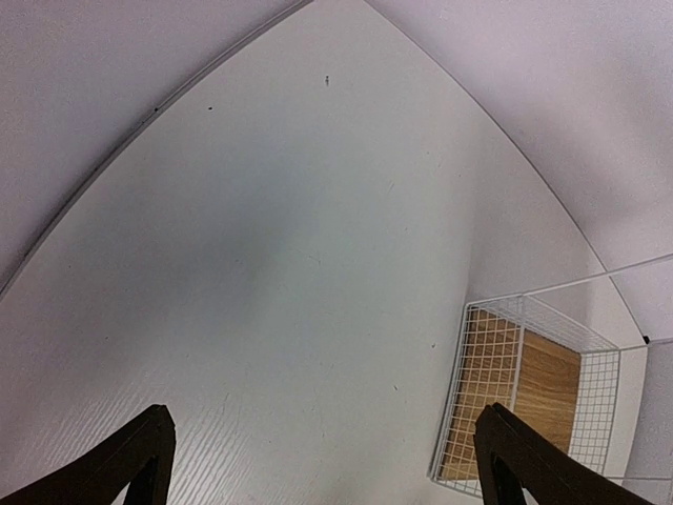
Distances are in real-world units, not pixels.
The spot at pixel (x=400, y=25) and the spot at pixel (x=603, y=352) are 61 cm apart.
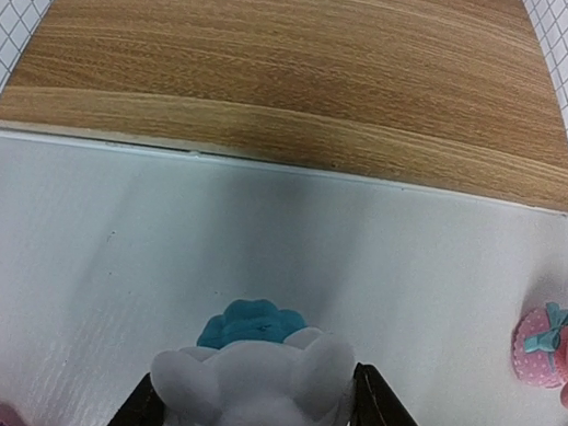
The spot at pixel (x=482, y=174) and the spot at pixel (x=189, y=149) are 12 cm apart.
